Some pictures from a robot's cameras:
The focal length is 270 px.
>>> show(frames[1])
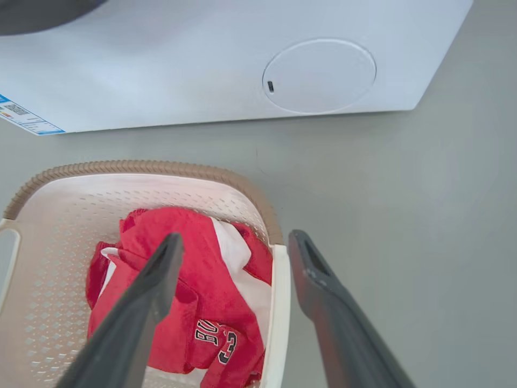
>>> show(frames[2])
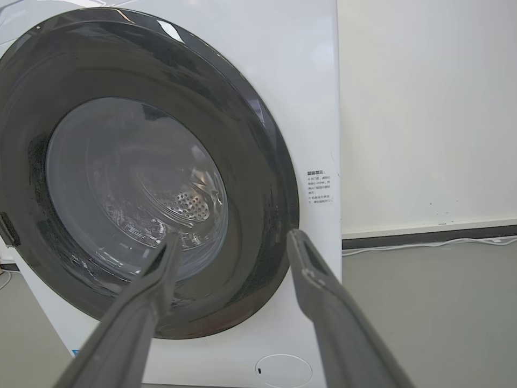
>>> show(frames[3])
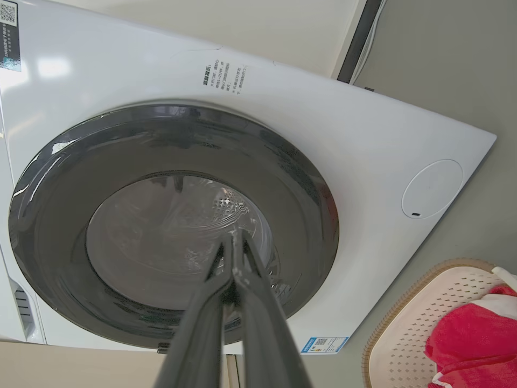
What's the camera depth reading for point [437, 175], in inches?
14.8 in
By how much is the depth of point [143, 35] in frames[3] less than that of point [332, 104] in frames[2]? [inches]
1.7 in
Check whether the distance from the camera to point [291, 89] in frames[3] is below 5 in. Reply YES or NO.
NO
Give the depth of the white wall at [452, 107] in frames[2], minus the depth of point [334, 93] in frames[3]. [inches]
14.5 in
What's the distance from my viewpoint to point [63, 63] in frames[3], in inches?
9.8 in
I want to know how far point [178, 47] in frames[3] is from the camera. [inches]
10.1 in
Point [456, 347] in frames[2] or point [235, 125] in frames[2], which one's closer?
Point [235, 125] in frames[2]
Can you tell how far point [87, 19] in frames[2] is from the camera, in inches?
9.3 in
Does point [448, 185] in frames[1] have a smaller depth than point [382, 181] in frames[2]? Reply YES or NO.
YES
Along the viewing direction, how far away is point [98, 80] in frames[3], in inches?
10.3 in
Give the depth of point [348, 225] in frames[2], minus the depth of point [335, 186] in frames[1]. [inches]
21.9 in
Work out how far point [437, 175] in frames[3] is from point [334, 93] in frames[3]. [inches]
7.7 in
